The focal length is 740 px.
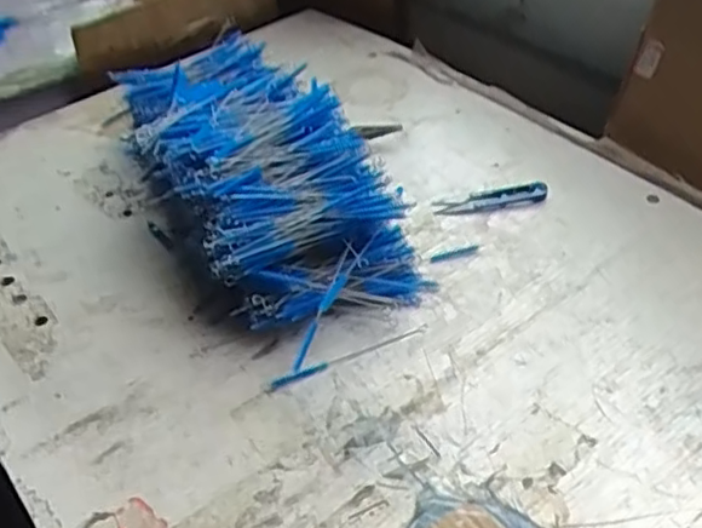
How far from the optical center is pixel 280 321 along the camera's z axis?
22.31 inches

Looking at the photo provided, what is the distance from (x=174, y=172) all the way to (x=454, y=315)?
0.839ft

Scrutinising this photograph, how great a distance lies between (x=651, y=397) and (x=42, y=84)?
2.497ft

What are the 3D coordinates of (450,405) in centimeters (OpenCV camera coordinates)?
(7.0, 9.9, 52.3)

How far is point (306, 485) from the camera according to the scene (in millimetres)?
485

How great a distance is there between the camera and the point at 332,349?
56.5cm

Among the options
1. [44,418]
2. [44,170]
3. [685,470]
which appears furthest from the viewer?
[44,170]

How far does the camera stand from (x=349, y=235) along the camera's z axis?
0.576m

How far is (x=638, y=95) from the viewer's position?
0.751 metres

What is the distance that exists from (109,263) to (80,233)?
0.067m

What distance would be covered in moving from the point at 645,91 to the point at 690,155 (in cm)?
7.7

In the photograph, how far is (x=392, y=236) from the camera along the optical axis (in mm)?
604

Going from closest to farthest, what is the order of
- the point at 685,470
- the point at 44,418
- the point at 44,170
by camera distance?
1. the point at 685,470
2. the point at 44,418
3. the point at 44,170

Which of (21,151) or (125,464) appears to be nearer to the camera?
(125,464)

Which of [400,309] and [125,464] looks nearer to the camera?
[125,464]

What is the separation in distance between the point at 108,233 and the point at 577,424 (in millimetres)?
442

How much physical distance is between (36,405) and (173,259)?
6.28 inches

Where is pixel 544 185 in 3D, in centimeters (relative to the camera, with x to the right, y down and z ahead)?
(18.0, -7.3, 69.5)

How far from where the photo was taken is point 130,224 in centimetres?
69.1

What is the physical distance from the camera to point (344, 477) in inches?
19.18

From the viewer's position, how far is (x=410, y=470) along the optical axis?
0.488 metres

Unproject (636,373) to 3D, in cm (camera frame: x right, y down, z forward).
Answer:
(20.5, 7.9, 53.6)

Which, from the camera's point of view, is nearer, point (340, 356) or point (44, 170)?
point (340, 356)
